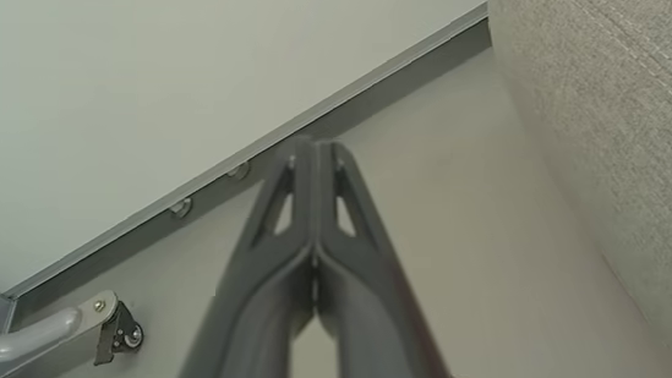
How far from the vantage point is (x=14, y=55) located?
2.044ft

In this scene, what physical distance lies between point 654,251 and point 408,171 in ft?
1.516

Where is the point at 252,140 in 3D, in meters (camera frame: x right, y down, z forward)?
(-0.108, -0.063, 0.773)

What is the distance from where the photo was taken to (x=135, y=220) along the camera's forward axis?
2.728ft

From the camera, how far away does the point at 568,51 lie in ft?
0.957

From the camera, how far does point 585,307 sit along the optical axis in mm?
533

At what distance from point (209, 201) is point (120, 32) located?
0.319 metres

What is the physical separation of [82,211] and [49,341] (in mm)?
169

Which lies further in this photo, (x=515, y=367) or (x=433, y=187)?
(x=433, y=187)

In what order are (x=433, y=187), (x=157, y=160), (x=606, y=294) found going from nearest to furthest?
1. (x=606, y=294)
2. (x=433, y=187)
3. (x=157, y=160)

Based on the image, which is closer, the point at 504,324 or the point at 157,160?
the point at 504,324

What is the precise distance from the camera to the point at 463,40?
2.591ft

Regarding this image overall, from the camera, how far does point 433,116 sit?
0.744 metres

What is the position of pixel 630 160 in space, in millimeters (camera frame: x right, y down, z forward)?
(123, -12, 259)

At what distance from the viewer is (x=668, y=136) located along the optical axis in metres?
0.234

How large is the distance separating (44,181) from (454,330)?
530mm

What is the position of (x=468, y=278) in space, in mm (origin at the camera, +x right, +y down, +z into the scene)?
(127, 85, 605)

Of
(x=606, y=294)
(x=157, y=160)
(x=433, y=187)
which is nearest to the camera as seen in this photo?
(x=606, y=294)

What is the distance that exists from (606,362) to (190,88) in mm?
502

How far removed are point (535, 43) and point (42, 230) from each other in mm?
720

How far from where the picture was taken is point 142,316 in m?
0.820

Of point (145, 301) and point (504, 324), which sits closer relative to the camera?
point (504, 324)

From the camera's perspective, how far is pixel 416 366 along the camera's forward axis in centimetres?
6.7
